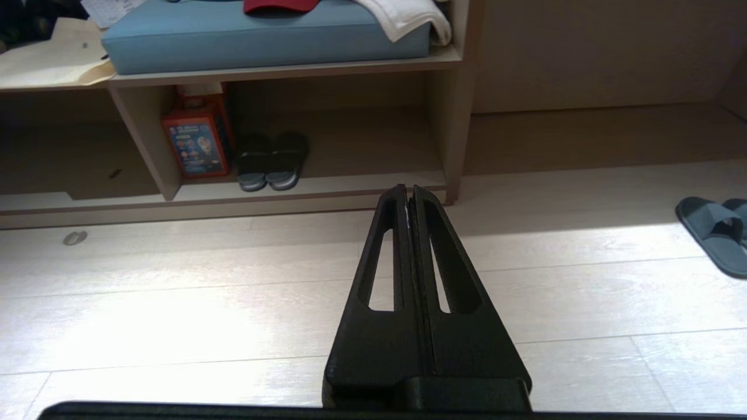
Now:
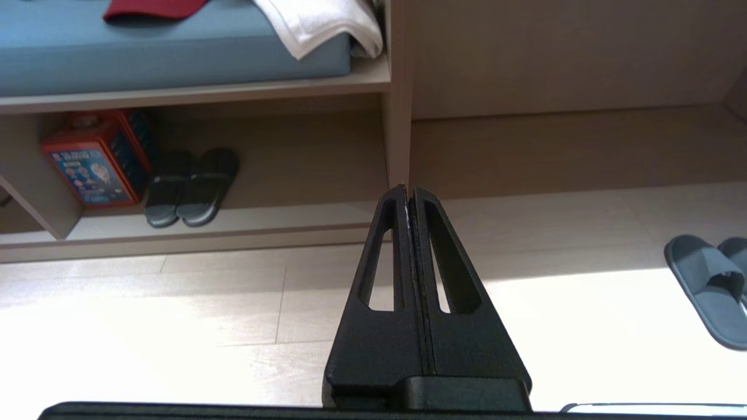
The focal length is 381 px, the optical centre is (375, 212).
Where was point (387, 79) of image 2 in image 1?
[459, 59]
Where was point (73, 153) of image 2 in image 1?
[186, 127]
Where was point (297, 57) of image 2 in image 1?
[393, 40]
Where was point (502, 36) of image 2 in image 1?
[528, 42]
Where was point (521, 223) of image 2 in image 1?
[552, 191]
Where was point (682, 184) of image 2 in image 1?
[686, 162]
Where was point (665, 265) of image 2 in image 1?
[676, 220]
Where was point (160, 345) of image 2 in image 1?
[262, 281]
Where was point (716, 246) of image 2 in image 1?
[720, 204]
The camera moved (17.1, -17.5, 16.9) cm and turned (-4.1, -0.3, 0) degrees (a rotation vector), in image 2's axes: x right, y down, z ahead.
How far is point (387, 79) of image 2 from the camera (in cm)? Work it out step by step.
Match in image 1: (459, 59)
Lens distortion: small
Without the rotation = (459, 59) rotated by (4.1, 0.3, 0) degrees = (464, 26)
Shift in x = 464 − 387 = 77 px
Pixels from centre = 464 − 375 = 89 px
Depth = (focal length × move right − pixels from centre × move ahead) ÷ shift = (381 × 17.1 − 89 × 16.9) ÷ 77 = (6515.1 − 1504.1) ÷ 77 = 5011 ÷ 77 = 65.1 cm
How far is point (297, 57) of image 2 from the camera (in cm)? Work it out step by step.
Match in image 1: (393, 40)
Lens distortion: small
Without the rotation = (393, 40) rotated by (4.1, 0.3, 0) degrees = (396, 6)
Shift in x = 396 − 297 = 99 px
Pixels from centre = 396 − 375 = 21 px
Depth = (focal length × move right − pixels from centre × move ahead) ÷ shift = (381 × 17.1 − 21 × 16.9) ÷ 99 = (6515.1 − 354.9) ÷ 99 = 6160.2 ÷ 99 = 62.2 cm
